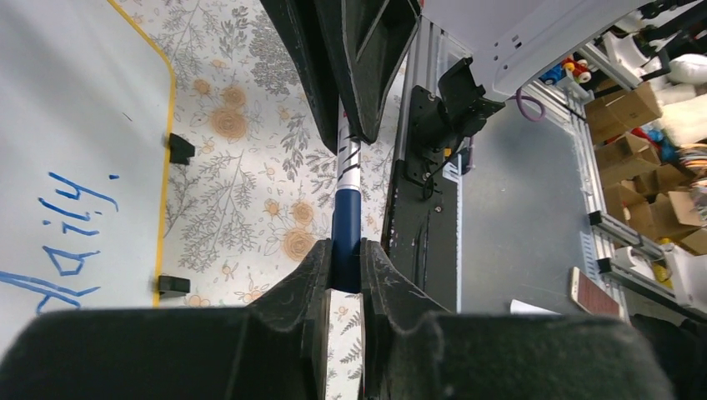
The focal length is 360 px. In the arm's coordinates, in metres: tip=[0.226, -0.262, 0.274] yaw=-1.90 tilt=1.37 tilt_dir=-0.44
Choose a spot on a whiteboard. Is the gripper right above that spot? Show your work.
Whiteboard: at (87, 78)
Spot straight below the gripper: (349, 249)
Offset right in the picture ≈ -0.156 m
Offset up in the picture ≈ 0.164 m
Picture right, in the arm's axes = (cos(yaw), sin(yaw)) = (cos(-1.90), sin(-1.90)) = (-0.323, -0.946)
Picture up, in the arm's axes = (-sin(yaw), cos(yaw)) = (0.946, -0.323)
Move = offset right × picture right + offset up × picture up = -0.156 × (-0.323, -0.946) + 0.164 × (0.946, -0.323) = (0.206, 0.095) m
Goal = tip + move = (0.226, -0.262) + (0.206, 0.095) = (0.432, -0.167) m
Distance to move = √(0.206² + 0.095²) = 0.227 m
Lined up (within 0.02 m)? 0.227 ≥ 0.02, so no
